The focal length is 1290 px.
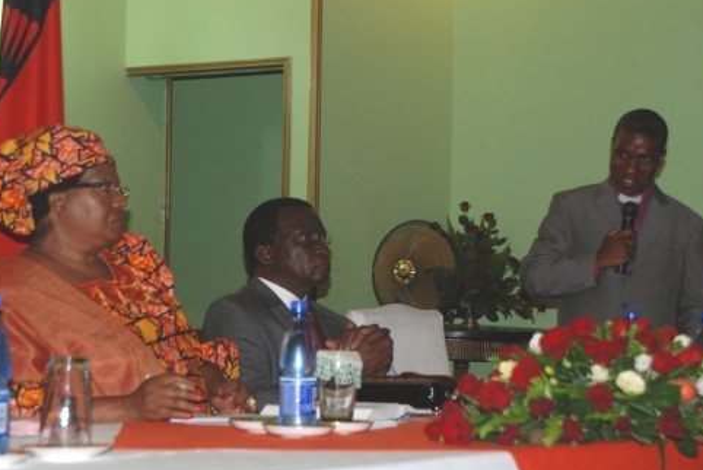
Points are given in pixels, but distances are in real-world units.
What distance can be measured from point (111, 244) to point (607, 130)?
3.70 m

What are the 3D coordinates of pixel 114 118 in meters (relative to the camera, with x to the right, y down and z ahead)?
(-1.21, -0.59, 6.60)

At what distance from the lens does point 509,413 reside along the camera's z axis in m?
2.42

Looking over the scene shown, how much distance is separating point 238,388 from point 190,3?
3720mm

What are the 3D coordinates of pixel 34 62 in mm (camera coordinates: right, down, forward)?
(-1337, -729, 5470)

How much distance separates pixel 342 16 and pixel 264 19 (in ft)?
1.25

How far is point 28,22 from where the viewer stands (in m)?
5.45

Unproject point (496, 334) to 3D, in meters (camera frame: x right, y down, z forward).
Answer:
(0.69, 0.48, 6.14)

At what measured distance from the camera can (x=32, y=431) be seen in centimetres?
239

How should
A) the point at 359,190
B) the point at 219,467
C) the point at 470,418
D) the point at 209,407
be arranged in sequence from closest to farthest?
the point at 219,467 → the point at 470,418 → the point at 209,407 → the point at 359,190

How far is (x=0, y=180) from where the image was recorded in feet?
10.7

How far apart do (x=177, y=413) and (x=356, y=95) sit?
3.96 metres

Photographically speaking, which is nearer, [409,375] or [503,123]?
[409,375]

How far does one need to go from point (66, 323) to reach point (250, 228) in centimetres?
113

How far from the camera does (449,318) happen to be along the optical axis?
21.7 feet

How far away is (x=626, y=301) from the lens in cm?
453

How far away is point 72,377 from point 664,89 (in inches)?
192

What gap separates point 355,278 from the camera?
256 inches

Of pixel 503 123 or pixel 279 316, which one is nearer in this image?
pixel 279 316

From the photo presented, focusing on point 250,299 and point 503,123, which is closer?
point 250,299

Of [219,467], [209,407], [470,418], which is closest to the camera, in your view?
[219,467]

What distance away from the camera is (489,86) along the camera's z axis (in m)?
7.04

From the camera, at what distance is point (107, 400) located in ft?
9.08
